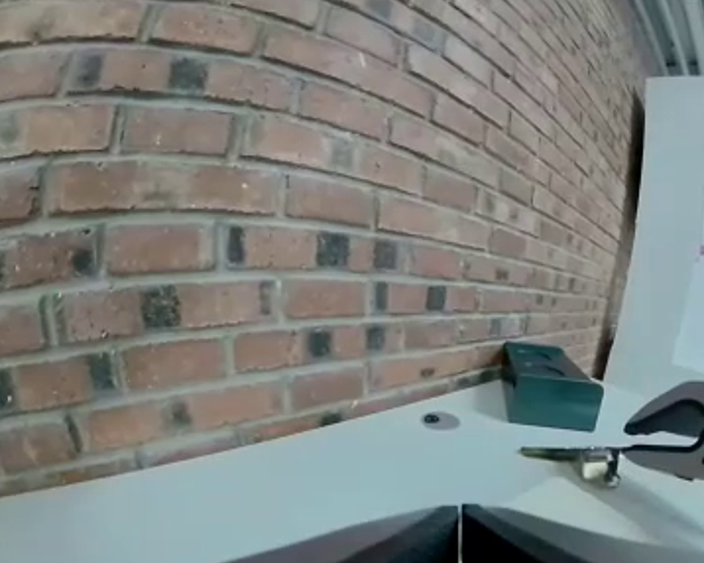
**I'd like the distance from the camera to the spot at (394, 109). A rough figure will do. Write numbers in words.**
Sixteen inches

**Estimate the camera's range to the clip at (577, 451). A rough figure will do. Write numbers in words.**
Ten inches

**depth check: the spot at (223, 359) beyond the spot at (528, 191)? (yes/no)**
No

**Let me know the depth of the spot at (299, 205). A rough figure will do. Write numbers in words.**
Fifteen inches

**Could you estimate how far the spot at (331, 189) is from the camera? A rough figure will do. Write numbers in words.**
Fifteen inches

**Tell me if the spot at (537, 371) is beyond 30 inches from the camera. (yes/no)**
No

